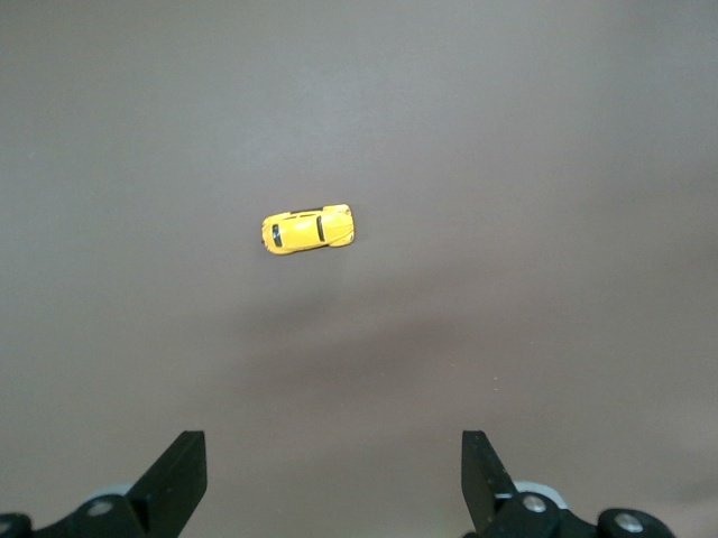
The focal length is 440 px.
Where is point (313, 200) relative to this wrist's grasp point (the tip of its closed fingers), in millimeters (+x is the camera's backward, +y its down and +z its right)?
(-347, -149, -47)

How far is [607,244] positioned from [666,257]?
0.081m

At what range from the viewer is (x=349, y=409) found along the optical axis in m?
0.565

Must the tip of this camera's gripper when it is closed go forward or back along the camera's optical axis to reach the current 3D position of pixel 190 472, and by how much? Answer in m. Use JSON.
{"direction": "back", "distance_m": 0.027}

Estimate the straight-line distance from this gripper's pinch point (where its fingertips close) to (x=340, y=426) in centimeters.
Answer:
42.8

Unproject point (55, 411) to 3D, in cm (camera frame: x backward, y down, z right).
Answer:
(-54.7, 17.5, -39.0)

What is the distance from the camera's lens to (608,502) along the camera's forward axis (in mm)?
611

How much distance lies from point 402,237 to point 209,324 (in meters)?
0.260

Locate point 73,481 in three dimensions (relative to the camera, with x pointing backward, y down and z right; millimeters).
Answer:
(-566, 273, -380)

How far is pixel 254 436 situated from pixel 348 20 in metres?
0.515

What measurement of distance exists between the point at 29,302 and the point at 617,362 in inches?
29.26

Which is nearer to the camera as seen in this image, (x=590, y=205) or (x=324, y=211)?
(x=324, y=211)

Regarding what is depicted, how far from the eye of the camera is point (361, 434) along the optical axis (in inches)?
22.55

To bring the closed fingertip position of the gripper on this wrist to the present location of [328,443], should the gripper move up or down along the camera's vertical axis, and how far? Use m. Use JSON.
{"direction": "down", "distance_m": 0.162}

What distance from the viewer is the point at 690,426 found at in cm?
59.2

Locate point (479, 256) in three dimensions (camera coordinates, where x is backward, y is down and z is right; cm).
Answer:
(-53.3, -2.2, 14.4)

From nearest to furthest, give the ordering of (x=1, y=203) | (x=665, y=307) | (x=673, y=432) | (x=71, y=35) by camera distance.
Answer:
(x=71, y=35), (x=1, y=203), (x=665, y=307), (x=673, y=432)

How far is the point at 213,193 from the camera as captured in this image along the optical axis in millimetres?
505

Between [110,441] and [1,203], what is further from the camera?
[110,441]

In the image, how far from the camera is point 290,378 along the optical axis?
0.553m

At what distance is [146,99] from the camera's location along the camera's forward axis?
48.0 cm

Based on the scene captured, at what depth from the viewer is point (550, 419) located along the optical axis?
581 mm

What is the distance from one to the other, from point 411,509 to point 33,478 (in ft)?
1.645

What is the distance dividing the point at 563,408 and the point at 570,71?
42.3cm

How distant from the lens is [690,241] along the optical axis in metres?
0.541

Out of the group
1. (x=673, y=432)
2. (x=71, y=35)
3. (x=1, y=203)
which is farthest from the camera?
(x=673, y=432)

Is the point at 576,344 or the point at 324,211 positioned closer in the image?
the point at 324,211
